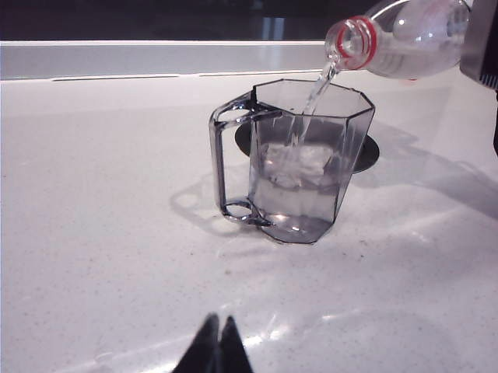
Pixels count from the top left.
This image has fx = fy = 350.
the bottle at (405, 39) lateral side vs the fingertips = right
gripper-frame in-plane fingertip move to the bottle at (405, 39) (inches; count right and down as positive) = 4.4, -2.0
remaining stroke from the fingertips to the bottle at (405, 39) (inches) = 8.1
